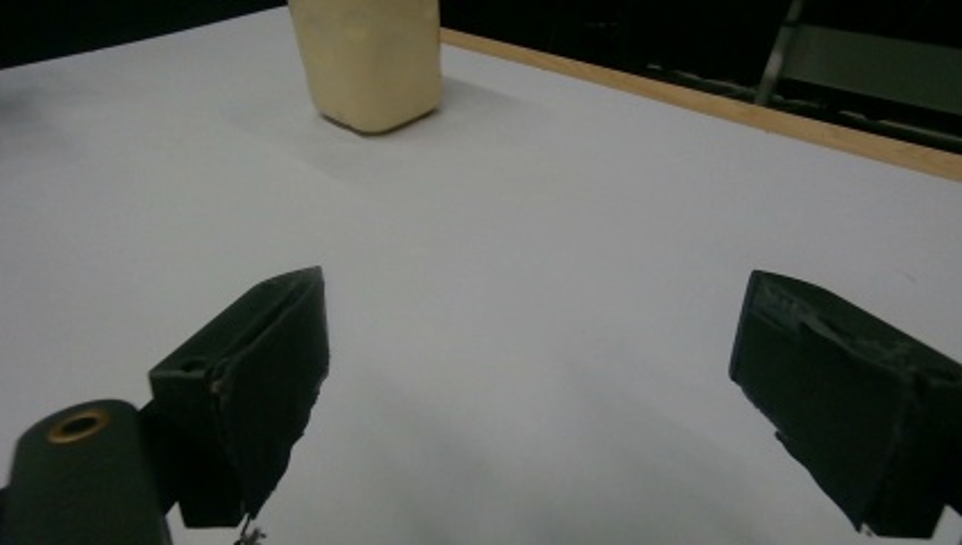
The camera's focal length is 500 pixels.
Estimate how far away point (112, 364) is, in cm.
20.7
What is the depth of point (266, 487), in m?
0.071
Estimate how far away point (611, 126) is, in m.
0.373
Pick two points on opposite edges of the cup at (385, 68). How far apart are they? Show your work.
Actual size: about 9.7 cm
Edges: (305, 68), (441, 68)
Size in pixels = 441 - 305 = 136 px
